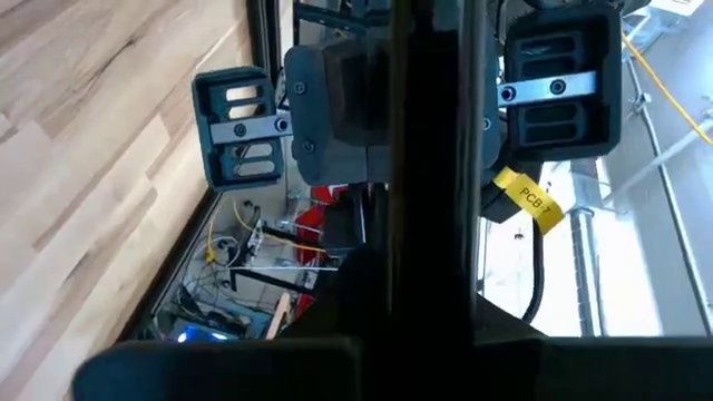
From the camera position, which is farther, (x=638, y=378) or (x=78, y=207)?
(x=78, y=207)

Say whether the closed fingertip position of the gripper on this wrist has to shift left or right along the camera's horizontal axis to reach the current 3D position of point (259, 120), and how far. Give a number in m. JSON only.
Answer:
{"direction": "left", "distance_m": 0.056}

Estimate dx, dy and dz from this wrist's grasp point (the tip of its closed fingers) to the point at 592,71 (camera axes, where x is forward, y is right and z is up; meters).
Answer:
(0.035, 0.086, 0.071)

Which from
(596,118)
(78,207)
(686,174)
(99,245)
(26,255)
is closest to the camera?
(596,118)

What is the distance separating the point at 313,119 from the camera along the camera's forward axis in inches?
6.00

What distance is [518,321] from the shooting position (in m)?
0.063

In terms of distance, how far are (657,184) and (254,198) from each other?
11.378ft

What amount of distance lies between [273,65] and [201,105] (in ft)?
1.573

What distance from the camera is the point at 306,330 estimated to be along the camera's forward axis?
58 mm

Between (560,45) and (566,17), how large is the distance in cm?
1.0

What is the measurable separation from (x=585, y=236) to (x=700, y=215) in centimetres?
78.1

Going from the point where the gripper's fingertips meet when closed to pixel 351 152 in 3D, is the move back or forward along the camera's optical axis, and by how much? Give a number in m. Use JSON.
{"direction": "forward", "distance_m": 0.045}

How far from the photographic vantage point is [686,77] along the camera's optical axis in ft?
10.185

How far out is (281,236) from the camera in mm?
3181

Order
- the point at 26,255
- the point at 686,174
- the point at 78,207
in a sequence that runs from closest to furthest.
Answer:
1. the point at 26,255
2. the point at 78,207
3. the point at 686,174

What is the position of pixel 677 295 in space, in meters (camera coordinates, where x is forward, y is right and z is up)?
(2.598, 2.364, -0.690)

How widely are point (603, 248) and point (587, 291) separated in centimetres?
43.6

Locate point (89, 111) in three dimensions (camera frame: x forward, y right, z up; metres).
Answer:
(0.296, -0.219, 0.074)

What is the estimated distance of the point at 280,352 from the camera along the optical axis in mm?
34

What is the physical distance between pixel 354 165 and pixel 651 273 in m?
3.605

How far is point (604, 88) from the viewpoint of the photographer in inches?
5.57

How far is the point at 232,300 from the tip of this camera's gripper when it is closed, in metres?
3.111

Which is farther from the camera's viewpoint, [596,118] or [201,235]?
[201,235]

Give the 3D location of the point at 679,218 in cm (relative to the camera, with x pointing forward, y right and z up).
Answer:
(274.5, 250.8, -13.9)

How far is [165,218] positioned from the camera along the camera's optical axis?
0.463 m

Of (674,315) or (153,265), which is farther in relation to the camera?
(674,315)

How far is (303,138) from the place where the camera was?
6.14 inches
